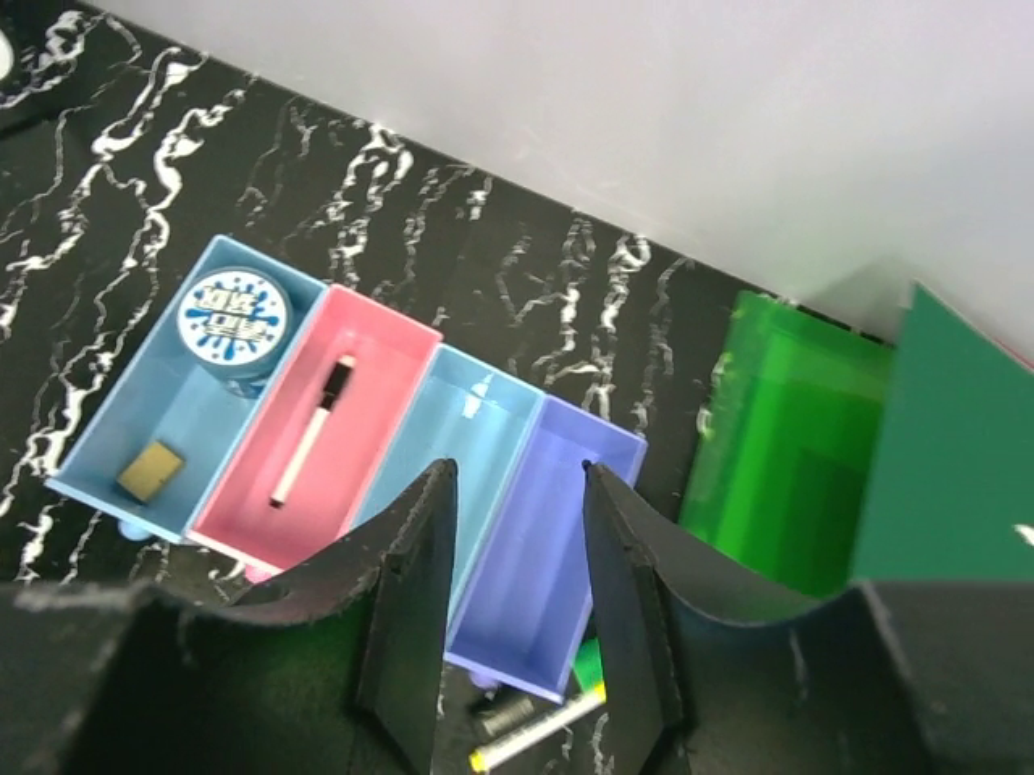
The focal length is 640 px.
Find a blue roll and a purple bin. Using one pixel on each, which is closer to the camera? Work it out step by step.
Blue roll: pixel (236, 318), depth: about 36.5 cm
Purple bin: pixel (550, 549), depth: about 45.0 cm
Comparison: 36.5 < 45.0
Answer: blue roll
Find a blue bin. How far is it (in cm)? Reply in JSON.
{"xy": [113, 433], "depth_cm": 36.2}
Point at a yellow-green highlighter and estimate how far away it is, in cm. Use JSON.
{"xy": [533, 730], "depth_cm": 41.6}
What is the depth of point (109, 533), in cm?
39.2
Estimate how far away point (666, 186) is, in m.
0.465
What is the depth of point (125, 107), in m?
0.454
